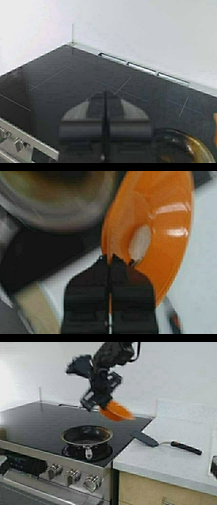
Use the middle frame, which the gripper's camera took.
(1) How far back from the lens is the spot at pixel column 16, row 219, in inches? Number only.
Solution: 9.9
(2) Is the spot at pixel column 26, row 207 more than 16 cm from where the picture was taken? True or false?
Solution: True.
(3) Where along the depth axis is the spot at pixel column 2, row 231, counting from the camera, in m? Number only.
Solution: 0.243
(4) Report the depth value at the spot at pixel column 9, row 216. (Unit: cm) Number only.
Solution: 24.6
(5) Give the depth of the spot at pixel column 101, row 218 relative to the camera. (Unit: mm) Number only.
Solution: 327
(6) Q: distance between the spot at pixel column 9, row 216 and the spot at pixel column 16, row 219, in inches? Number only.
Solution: 0.3
